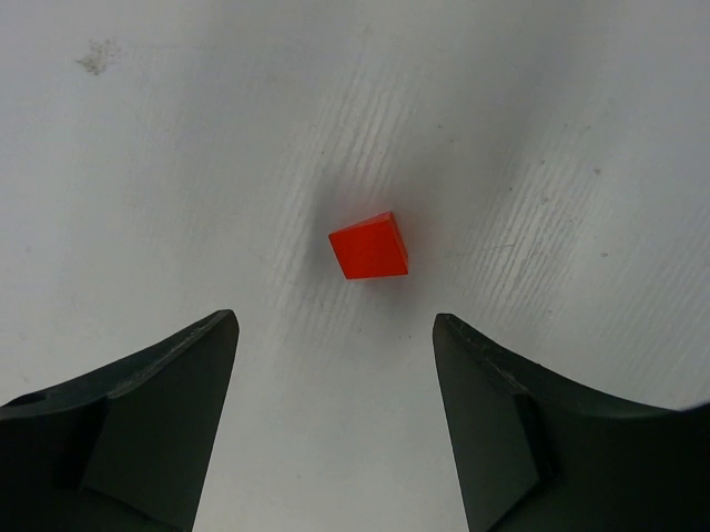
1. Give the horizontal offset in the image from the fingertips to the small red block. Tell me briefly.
Approximately 1.4 centimetres to the right.
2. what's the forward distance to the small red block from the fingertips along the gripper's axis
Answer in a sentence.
That'd be 5.6 centimetres.
